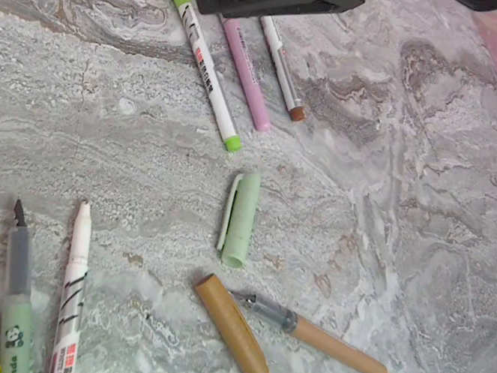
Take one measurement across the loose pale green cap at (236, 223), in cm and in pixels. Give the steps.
Real size ≈ 5.7 cm
Opposite edges: (227, 267), (249, 170)
Size in pixels = √((249 − 227)² + (267 − 170)²) = 99 px
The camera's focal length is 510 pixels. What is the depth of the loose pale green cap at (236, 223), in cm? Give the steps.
Depth = focal length × real size / size in pixels = 510 × 5.7 / 99 = 29.4 cm
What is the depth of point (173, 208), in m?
0.285
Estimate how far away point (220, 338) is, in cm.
26.9
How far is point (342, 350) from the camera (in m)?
0.304
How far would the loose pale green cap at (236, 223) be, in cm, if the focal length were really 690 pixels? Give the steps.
Depth = focal length × real size / size in pixels = 690 × 5.7 / 99 = 39.7 cm
